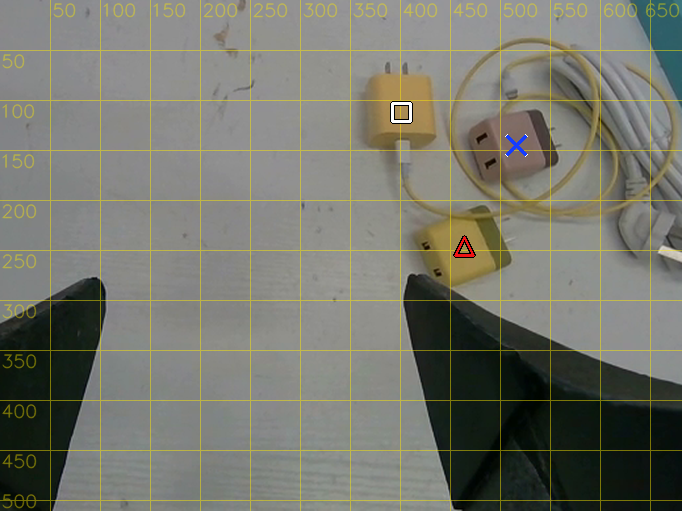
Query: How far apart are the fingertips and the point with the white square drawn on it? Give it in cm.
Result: About 21.6 cm.
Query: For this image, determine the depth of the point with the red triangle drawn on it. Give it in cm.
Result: It's about 31.2 cm away.
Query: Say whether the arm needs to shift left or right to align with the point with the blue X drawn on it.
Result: Looks like right.
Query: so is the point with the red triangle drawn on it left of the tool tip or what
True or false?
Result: false
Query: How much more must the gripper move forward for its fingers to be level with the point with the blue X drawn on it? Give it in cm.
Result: That'd be 16.5 cm.
